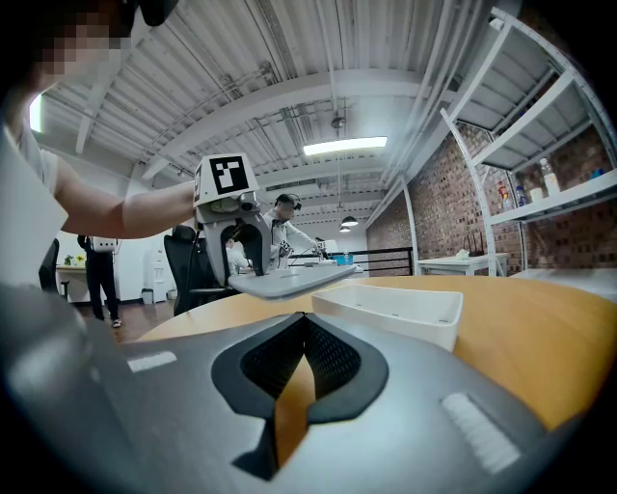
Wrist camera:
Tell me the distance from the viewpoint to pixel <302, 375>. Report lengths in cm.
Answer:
Close to 14.9 cm.
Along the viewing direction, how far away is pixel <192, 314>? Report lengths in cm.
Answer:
34.3 cm from the camera.
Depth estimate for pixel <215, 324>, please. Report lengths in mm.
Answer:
Approximately 296 mm.
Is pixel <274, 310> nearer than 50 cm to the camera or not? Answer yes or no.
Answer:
yes
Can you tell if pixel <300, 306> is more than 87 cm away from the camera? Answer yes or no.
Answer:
no
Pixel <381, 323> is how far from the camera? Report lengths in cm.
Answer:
Maybe 16.1 cm.
